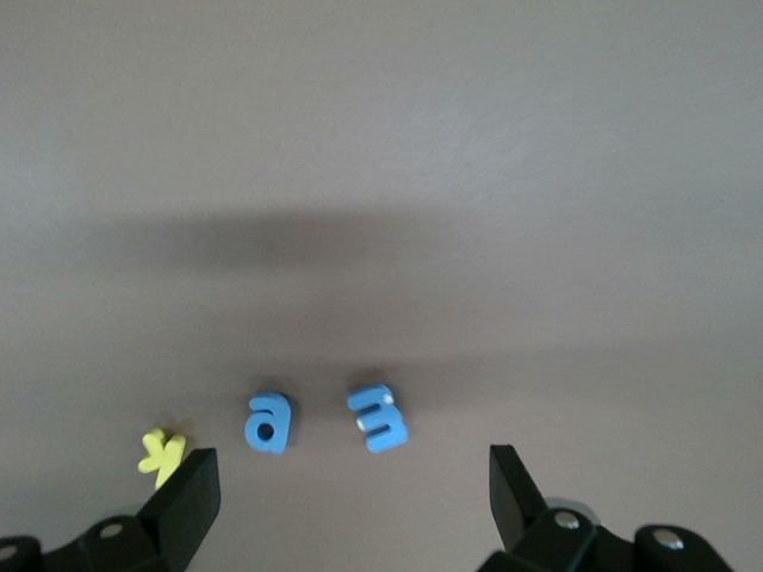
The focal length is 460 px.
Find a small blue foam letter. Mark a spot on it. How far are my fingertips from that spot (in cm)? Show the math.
Where the fingertips would meet: pixel (353, 455), depth ≈ 16.4 cm
Small blue foam letter: pixel (266, 431), depth ≈ 26.5 cm
Ahead = object depth - fingertip depth = 26.5 - 16.4 = 10.1 cm
Right of the fingertips ≈ -5.7 cm
Down from the fingertips ≈ 2.3 cm
Distance = sqrt(ahead^2 + right^2 + down^2) = sqrt(10.1^2 + (-5.7)^2 + 2.3^2) = 11.8 cm
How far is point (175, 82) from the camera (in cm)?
22.8
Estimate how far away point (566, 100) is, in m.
0.229
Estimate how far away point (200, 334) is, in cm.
25.5
